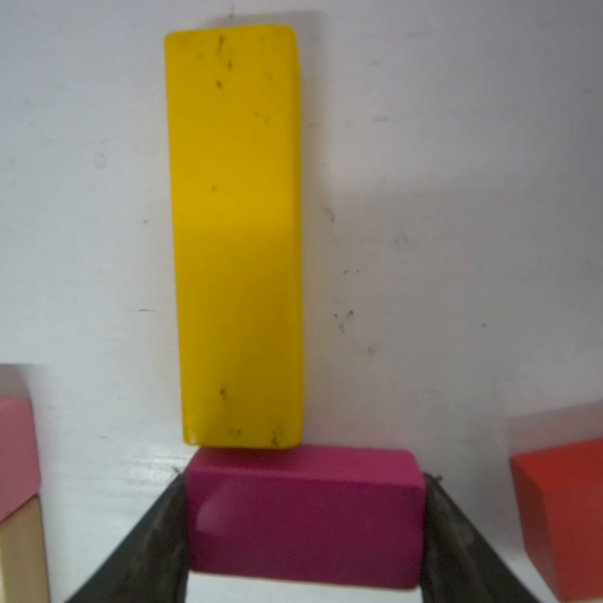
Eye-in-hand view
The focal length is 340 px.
Edge to edge, the yellow block @ (230, 70) spans 3.0 centimeters.
Measured point to point, the magenta block @ (311, 513) and the yellow block @ (230, 70) are 9.8 centimeters apart.
